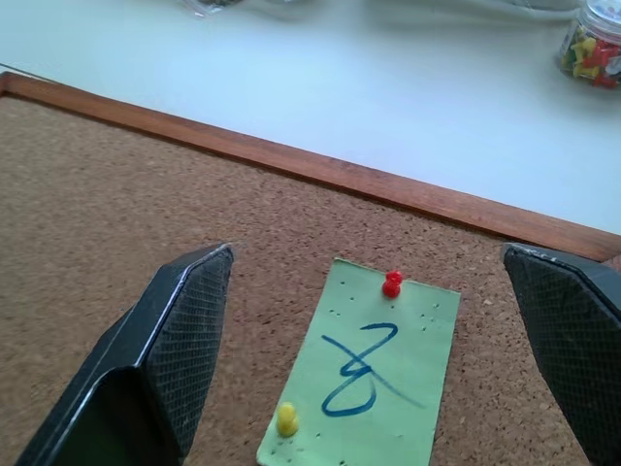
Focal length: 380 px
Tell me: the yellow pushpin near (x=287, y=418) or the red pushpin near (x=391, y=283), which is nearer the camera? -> The yellow pushpin.
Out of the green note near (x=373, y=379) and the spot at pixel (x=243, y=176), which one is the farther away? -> The spot at pixel (x=243, y=176).
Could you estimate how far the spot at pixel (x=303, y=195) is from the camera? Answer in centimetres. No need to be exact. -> Around 19 centimetres.
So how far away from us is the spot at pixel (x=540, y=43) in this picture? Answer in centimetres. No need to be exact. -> Around 27 centimetres.
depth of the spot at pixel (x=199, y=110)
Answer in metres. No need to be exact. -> Around 0.23 metres.
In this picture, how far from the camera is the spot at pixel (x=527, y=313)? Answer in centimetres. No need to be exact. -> Around 9 centimetres.
